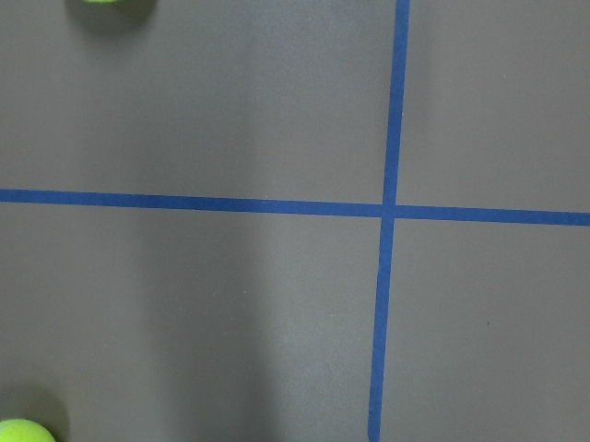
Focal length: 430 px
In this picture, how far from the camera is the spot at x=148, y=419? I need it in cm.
35 centimeters

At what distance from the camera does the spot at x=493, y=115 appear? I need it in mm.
317 millimeters

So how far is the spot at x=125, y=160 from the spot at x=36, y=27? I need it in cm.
12 centimeters

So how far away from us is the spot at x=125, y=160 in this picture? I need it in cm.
32 centimeters

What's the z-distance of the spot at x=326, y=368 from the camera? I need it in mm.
340 millimeters

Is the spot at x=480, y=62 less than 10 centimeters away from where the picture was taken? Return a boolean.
false

